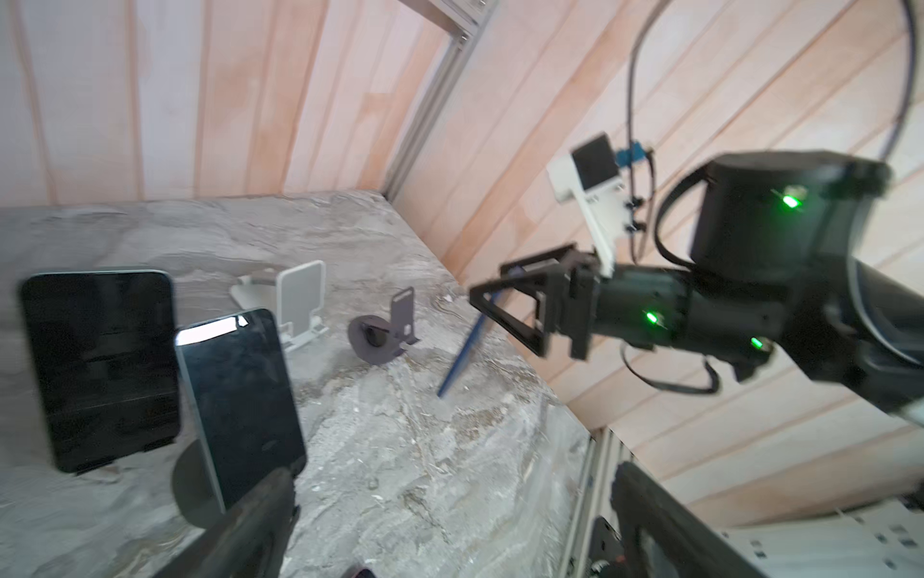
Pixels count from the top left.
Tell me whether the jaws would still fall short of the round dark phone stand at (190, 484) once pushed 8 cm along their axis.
yes
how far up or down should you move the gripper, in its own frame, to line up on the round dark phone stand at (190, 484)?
17.9 cm down
